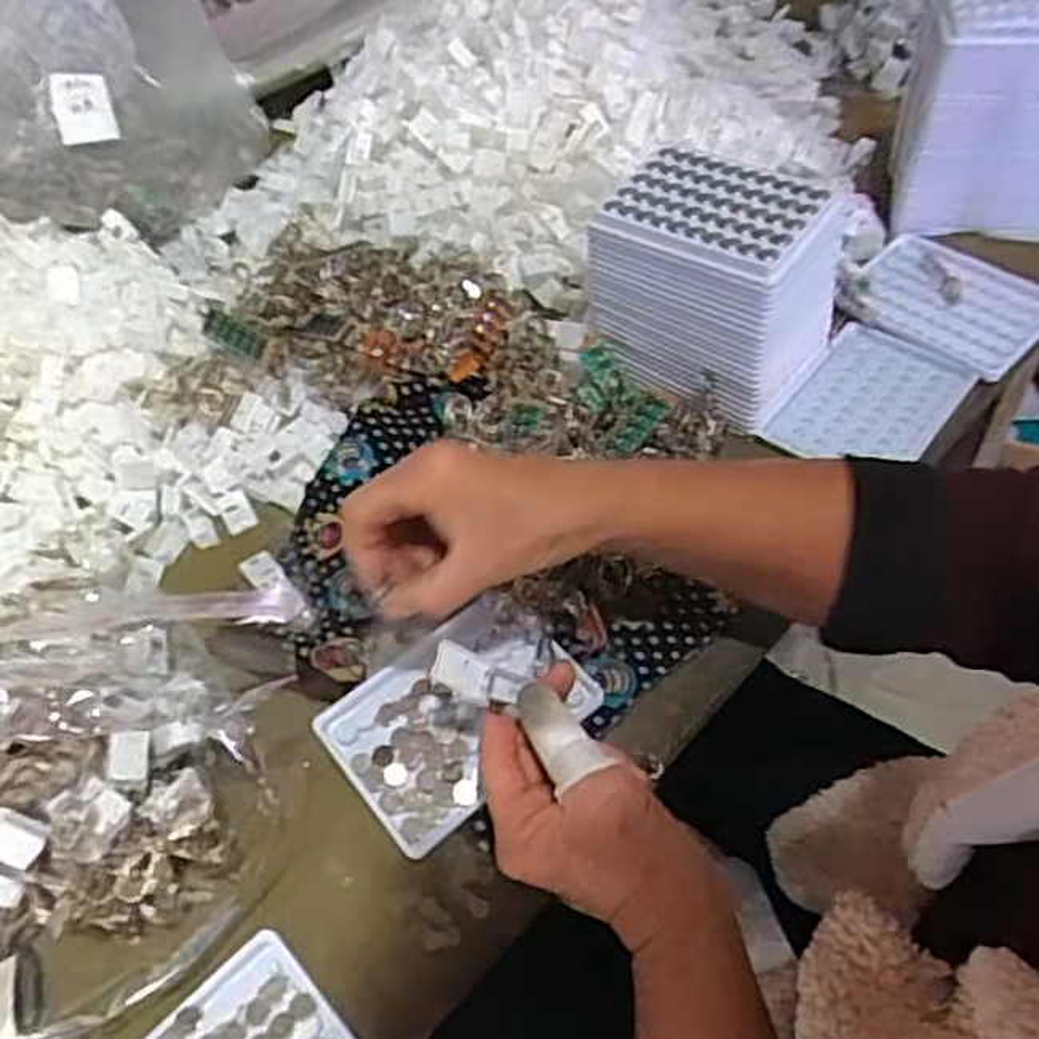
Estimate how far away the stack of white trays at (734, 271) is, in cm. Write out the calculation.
Edges: (799, 177), (736, 429)
Actual span ≈ 16.6 cm
Span in the image = √((799 - 736)² + (429 - 177)²) = 260 px
Focal length ≈ 940 px
Depth = focal length × actual span / span in the image = 940 × 16.6 / 260 = 60.0 cm
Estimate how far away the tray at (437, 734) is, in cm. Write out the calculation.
Edges: (363, 802), (553, 640)
Actual span ≈ 13.4 cm
Span in the image = √((553 - 363)² + (802 - 640)²) = 250 px
Depth = focal length × actual span / span in the image = 940 × 13.4 / 250 = 50.4 cm
